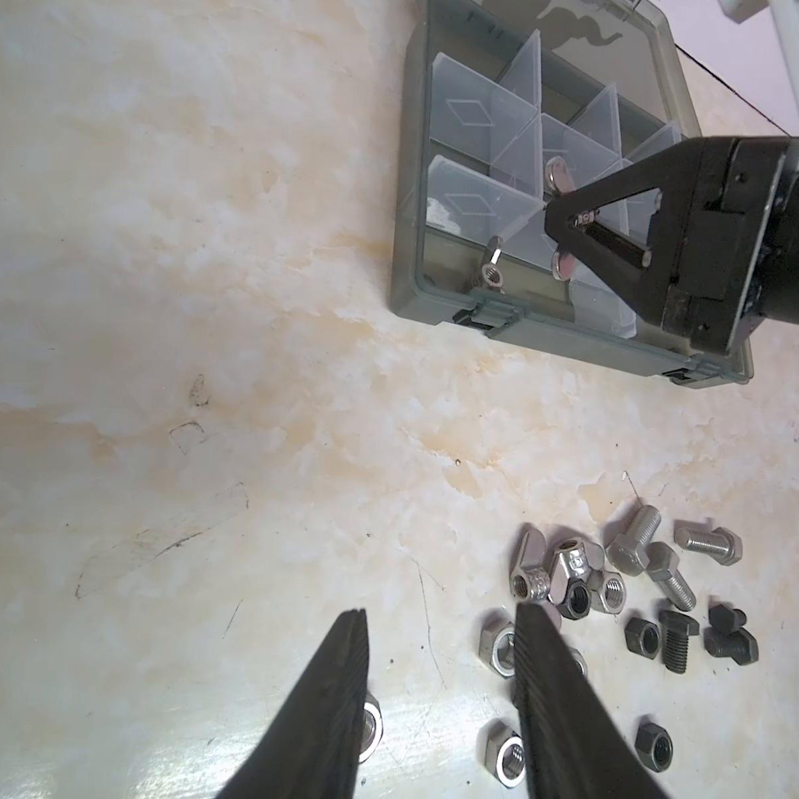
A tool is carried from the black nut seen at (x=654, y=750) straight over to the silver nut seen at (x=499, y=634). Does it head right or left in the picture?
A. left
B. right
A
From the camera's view, a person staring at the black nut seen at (x=654, y=750) hears 'look at the silver nut seen at (x=499, y=634)'. Which way do they turn, left or right?
A. left
B. right
A
